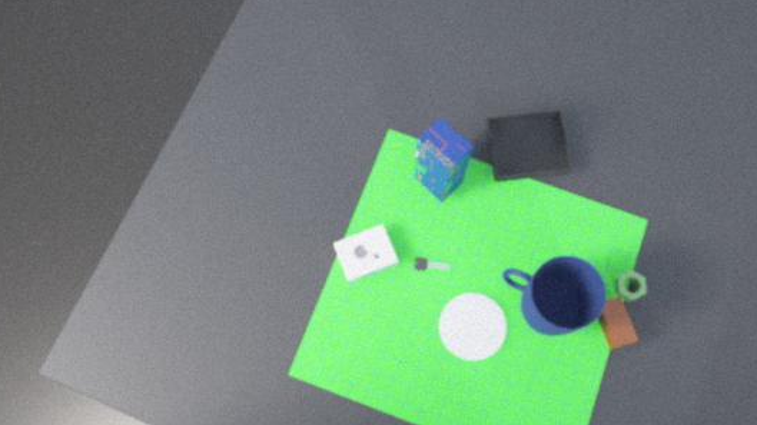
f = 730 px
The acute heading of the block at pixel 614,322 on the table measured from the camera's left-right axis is 73°.
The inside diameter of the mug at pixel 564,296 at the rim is 10 centimetres.
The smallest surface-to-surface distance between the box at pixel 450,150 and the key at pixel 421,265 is 9 centimetres.
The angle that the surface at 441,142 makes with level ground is 0°.
